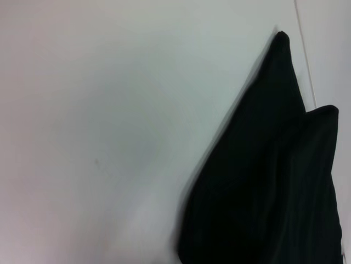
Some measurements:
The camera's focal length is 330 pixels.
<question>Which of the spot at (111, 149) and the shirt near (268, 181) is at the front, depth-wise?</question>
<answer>the spot at (111, 149)</answer>
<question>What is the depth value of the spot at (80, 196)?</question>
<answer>around 0.13 m</answer>
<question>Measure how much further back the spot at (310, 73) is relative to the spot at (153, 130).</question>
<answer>around 0.19 m</answer>
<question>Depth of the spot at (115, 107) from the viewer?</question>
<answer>around 0.15 m</answer>
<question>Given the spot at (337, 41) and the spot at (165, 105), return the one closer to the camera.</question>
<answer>the spot at (165, 105)</answer>
